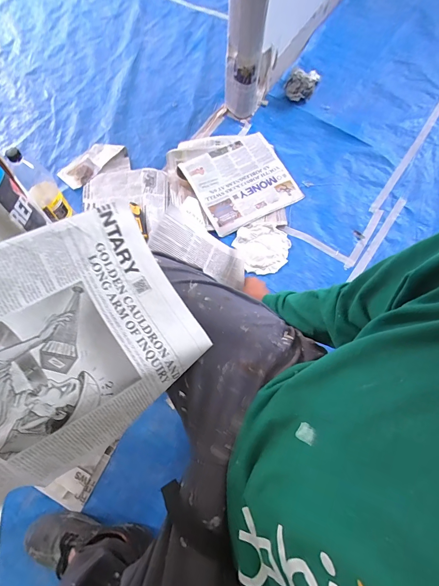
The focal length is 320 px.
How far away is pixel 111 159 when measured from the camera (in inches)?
42.69

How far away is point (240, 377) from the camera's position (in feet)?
1.46

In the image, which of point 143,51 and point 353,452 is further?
point 143,51

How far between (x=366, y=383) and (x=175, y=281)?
298 millimetres

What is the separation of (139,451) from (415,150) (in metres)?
1.25

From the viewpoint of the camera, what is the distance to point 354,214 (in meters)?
1.02

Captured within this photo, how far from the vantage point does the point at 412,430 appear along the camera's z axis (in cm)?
20.9

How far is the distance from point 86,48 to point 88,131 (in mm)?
489

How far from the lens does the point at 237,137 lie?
113.3 centimetres

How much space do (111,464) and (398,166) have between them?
123.2 centimetres

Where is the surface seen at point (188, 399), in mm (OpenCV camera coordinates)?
(-46, 155, 454)

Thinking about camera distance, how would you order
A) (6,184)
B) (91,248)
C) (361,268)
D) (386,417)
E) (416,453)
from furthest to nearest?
(361,268), (6,184), (91,248), (386,417), (416,453)

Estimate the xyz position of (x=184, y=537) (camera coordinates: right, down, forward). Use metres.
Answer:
(-0.041, 0.285, 0.357)

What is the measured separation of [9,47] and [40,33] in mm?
148

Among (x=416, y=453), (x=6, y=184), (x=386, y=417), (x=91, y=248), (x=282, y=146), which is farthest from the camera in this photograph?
(x=282, y=146)

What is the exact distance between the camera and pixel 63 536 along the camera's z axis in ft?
2.06

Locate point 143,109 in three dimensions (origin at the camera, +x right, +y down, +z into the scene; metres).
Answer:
(-0.284, -0.676, 1.205)

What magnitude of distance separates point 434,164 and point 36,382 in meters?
1.28

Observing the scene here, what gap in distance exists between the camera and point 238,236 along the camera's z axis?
0.99 metres

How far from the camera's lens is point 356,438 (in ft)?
0.80

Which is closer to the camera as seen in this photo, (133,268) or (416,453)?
(416,453)

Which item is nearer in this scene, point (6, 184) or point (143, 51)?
point (6, 184)

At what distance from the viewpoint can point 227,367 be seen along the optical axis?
45.3 centimetres
